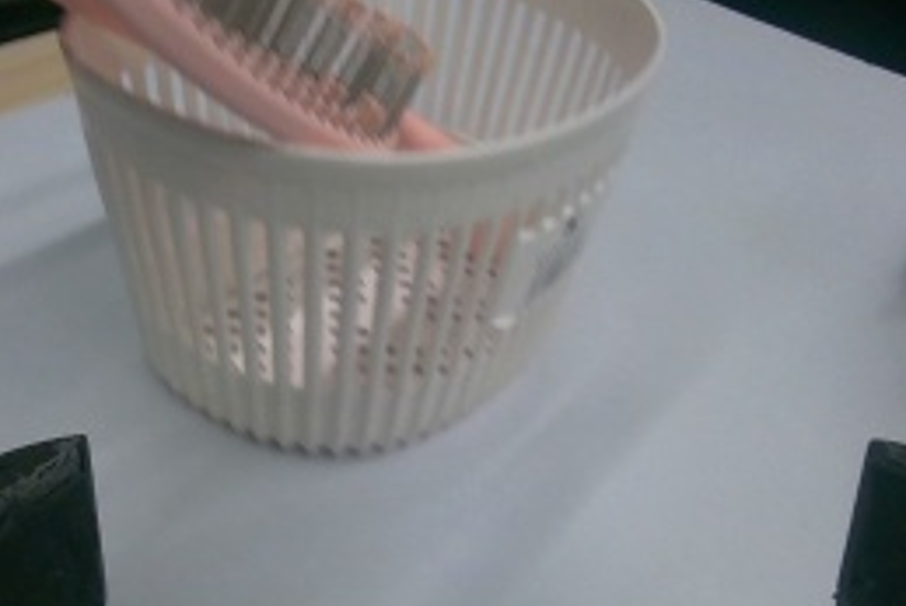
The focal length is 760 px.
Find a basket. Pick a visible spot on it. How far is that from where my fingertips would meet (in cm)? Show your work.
Where the fingertips would meet: at (467, 464), depth ≈ 11.4 cm
Basket: at (348, 278), depth ≈ 16.6 cm
Ahead = object depth − fingertip depth = 16.6 − 11.4 = 5.2 cm
Right of the fingertips ≈ -2.1 cm
Down from the fingertips ≈ -3.7 cm
Distance = √(ahead² + right² + down²) = √(5.2² + (-2.1)² + (-3.7)²) = 6.7 cm
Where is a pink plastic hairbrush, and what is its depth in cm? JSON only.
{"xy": [313, 64], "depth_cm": 15.8}
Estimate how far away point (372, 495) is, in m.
0.217
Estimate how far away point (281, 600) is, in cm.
19.3
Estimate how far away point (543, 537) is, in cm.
21.5
